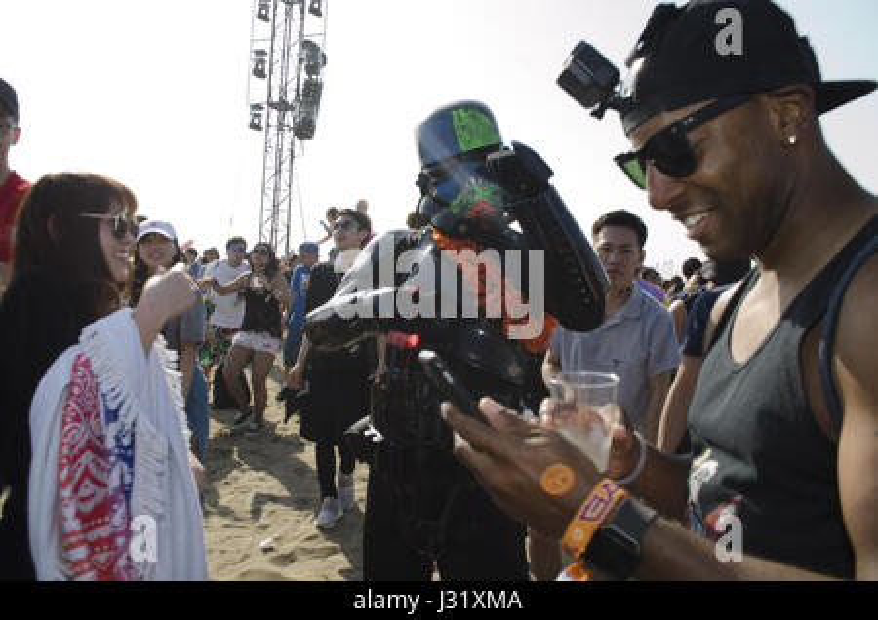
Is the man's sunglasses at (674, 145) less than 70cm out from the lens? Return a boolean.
true
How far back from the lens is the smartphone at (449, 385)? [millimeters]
~534mm
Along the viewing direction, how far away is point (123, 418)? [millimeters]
~668mm
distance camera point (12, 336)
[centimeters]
~64.8cm
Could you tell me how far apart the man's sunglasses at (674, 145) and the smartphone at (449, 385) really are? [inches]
~11.1in
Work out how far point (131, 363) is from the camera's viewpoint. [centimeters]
~67.8cm
